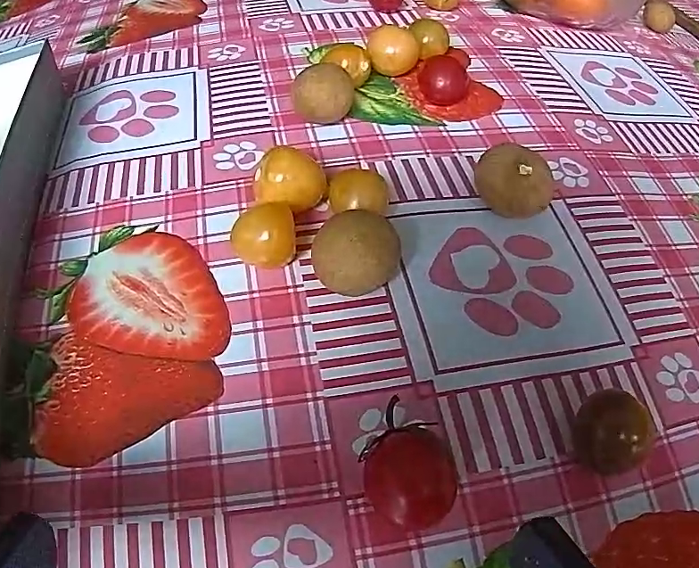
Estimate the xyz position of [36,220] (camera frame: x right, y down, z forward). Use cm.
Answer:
(-11.8, -2.8, 18.6)

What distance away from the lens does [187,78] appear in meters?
0.25

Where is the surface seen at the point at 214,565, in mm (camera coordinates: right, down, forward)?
(-31, 66, 115)

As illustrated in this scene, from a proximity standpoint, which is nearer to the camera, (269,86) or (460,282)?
(460,282)

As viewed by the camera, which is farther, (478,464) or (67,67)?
(67,67)

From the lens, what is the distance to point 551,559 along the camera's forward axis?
0.287 feet

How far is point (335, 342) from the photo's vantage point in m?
0.16

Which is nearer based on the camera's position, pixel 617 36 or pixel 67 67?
pixel 67 67

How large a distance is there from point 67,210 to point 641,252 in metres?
0.21

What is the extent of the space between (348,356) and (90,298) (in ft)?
0.28

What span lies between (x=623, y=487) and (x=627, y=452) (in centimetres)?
1.7

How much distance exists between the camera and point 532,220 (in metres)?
0.19

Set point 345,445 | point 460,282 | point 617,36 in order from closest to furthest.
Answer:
point 345,445, point 460,282, point 617,36

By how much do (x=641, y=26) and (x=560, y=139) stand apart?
20.8cm

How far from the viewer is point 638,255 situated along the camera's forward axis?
0.599 feet

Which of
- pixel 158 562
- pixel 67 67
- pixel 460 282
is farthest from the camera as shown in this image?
pixel 67 67

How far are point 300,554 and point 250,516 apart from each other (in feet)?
0.05

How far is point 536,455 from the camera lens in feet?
0.45

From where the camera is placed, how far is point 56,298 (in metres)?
0.16

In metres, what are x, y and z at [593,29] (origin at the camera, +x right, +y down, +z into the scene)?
(0.161, -0.169, 0.308)

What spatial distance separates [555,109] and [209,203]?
0.16 metres

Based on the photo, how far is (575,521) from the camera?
124mm

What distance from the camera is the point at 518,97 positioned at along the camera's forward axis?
0.24m
